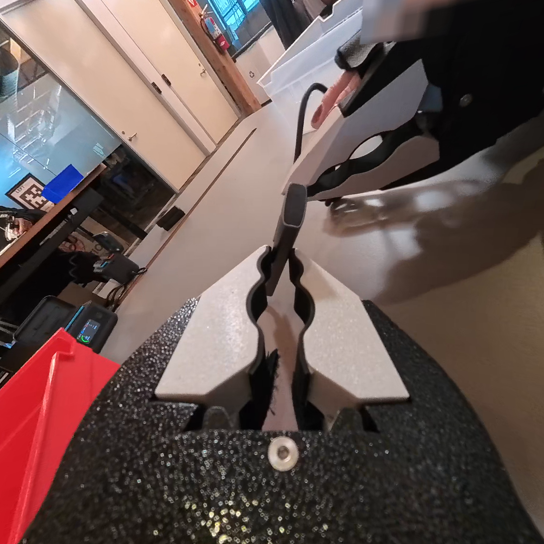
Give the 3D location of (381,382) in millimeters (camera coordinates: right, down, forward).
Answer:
(29, 29, 66)

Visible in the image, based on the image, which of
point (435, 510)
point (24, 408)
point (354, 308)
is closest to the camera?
point (435, 510)

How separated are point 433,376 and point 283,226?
0.071 m

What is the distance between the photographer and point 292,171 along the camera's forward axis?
0.571 ft

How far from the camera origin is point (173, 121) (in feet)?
13.460

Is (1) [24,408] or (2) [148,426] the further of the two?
(1) [24,408]

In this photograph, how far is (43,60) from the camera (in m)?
2.978

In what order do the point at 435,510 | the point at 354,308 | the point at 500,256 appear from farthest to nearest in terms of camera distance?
the point at 500,256 → the point at 354,308 → the point at 435,510

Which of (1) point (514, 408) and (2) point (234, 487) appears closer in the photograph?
(2) point (234, 487)

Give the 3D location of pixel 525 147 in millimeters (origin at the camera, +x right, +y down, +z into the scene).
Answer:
(177, -87, 174)

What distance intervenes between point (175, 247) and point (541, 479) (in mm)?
490

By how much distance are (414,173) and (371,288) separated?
8.2 cm

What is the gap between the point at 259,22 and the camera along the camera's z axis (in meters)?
4.103

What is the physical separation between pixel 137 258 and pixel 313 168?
528mm

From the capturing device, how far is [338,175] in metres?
0.175

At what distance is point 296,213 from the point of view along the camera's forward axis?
0.103 m

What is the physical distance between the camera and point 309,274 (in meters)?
0.108

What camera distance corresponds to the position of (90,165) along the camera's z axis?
11.109ft

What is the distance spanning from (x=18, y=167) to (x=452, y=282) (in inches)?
163.72

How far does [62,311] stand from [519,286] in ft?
1.753

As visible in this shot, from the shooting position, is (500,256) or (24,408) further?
(24,408)

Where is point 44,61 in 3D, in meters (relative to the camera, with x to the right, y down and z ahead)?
(-2.528, -2.348, 2.984)

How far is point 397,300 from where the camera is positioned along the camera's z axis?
0.161 m
